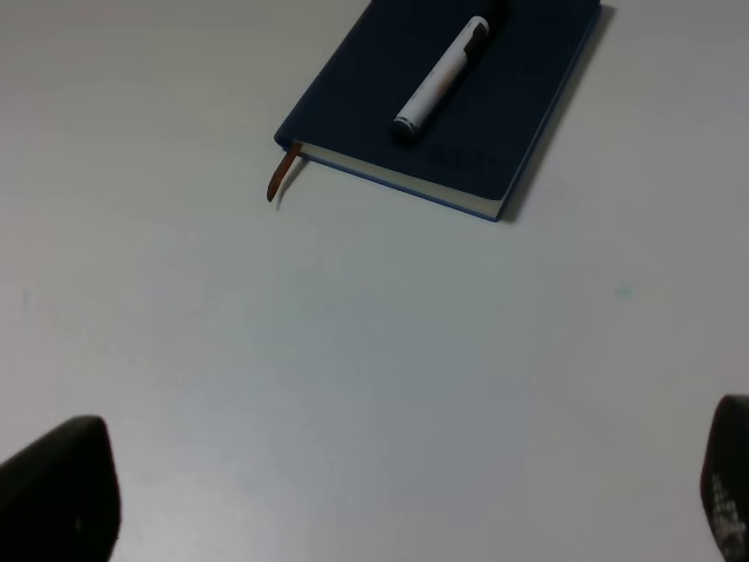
left-right and up-down from the tool axis to the white pen at column 472, row 40: 5.7 cm right, 4.1 cm up
fingers to the reddish ribbon bookmark at column 279, row 175 forward along the gripper's pointing direction: 32.3 cm
L/R of the reddish ribbon bookmark at column 279, row 175 w.r.t. gripper: Left
forward distance from fingertips along the gripper's axis to the navy notebook at column 466, row 163: 31.2 cm
TCP lateral offset to the navy notebook at column 466, row 163: 4.9 cm right
the white pen at column 472, row 40 forward separation from the fingertips along the gripper's axis: 37.8 cm
